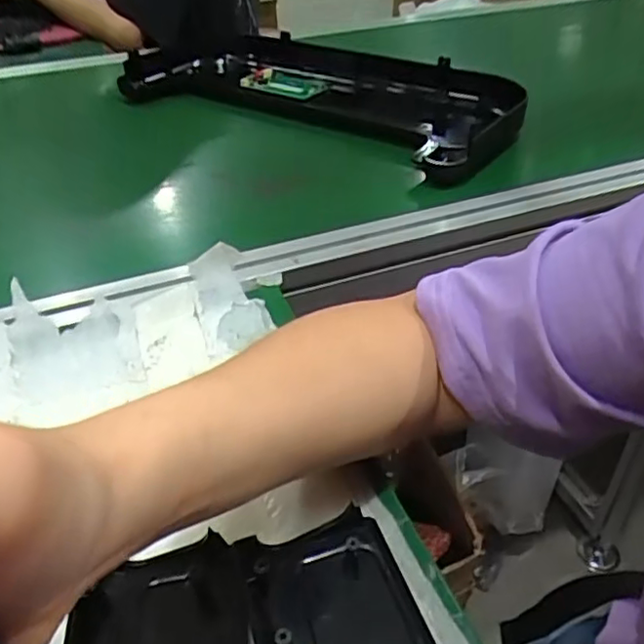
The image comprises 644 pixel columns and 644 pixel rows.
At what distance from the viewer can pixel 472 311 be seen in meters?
0.287

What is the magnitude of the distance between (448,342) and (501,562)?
95.9 centimetres

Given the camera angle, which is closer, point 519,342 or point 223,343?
point 519,342

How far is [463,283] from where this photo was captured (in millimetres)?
299

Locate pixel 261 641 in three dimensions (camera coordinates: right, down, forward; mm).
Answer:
(-24, 127, 244)

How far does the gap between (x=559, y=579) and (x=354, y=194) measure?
820mm

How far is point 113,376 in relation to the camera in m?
0.382

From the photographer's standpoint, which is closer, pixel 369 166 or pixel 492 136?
pixel 492 136

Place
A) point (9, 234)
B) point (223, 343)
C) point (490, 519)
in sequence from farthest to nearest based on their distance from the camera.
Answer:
point (9, 234), point (490, 519), point (223, 343)

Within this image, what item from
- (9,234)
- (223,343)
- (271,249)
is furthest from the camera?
(9,234)

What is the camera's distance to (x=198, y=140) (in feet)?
2.919

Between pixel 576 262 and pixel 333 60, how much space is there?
633mm

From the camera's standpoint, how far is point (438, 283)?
299mm

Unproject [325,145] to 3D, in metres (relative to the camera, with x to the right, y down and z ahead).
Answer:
(0.004, -0.202, 0.709)

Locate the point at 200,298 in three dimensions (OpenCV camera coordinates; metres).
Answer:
(-0.086, -0.017, 0.437)

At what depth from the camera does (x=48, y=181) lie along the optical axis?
1.073 metres

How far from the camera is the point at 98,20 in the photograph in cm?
104.6

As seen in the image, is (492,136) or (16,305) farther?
(492,136)

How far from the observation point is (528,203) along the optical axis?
531 millimetres

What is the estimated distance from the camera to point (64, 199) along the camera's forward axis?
1115 millimetres

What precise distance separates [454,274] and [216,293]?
195 millimetres

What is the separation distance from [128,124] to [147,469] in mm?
831

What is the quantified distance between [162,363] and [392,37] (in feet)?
2.329
